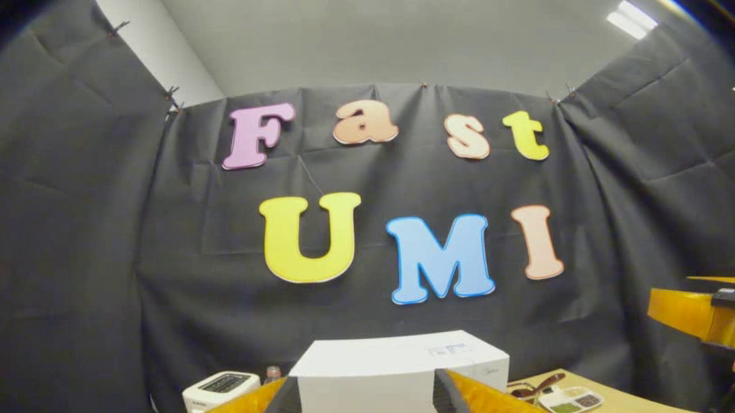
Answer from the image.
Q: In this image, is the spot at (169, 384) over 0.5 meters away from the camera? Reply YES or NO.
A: YES
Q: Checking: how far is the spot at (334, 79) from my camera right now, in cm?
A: About 262.7 centimeters.
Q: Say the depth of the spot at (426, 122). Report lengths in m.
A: Its depth is about 1.212 meters.
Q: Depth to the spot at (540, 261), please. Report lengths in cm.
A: Depth: 97.0 centimeters.
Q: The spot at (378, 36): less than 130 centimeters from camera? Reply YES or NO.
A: NO
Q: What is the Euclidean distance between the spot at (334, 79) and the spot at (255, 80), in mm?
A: I get 797 millimeters.
